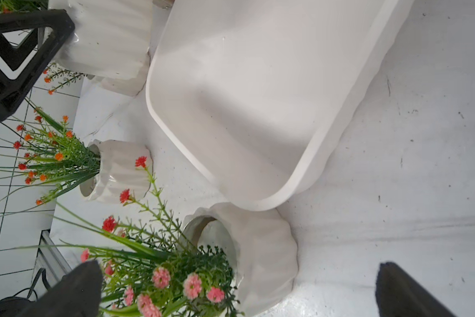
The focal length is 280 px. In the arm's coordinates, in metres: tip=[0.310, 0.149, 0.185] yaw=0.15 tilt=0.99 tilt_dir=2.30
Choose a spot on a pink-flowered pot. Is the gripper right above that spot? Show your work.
Pink-flowered pot: at (260, 257)
Where the gripper would land: (377, 242)
Error right in the picture ~ -0.074 m
Error up in the picture ~ -0.012 m
Picture right, in the arm's axes = (cos(yaw), sin(yaw)) = (cos(0.15), sin(0.15)) = (0.989, 0.149)
Picture up, in the arm's axes = (-sin(yaw), cos(yaw)) = (-0.149, 0.989)
Move = error right * picture right + error up * picture up = -0.074 * (0.989, 0.149) + (-0.012) * (-0.149, 0.989) = (-0.071, -0.023) m
New position = tip + move = (0.310, 0.149) + (-0.071, -0.023) = (0.239, 0.126) m
Length of the move = sqrt((-0.071)**2 + (-0.023)**2) = 0.075 m
Lined up (within 0.02 m)? 0.075 >= 0.02, so no
